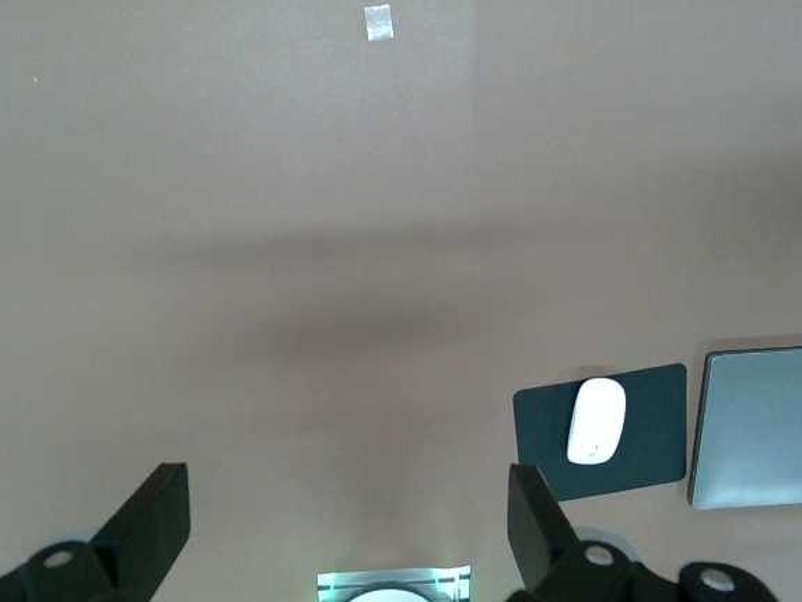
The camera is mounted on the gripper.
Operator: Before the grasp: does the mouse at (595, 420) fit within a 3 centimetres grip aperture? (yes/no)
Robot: no
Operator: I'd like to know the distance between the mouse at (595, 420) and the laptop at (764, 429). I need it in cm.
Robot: roughly 22.0 centimetres
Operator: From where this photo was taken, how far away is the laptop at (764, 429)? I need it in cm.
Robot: roughly 65.0 centimetres
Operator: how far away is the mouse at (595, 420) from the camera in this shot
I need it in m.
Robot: roughly 0.622 metres
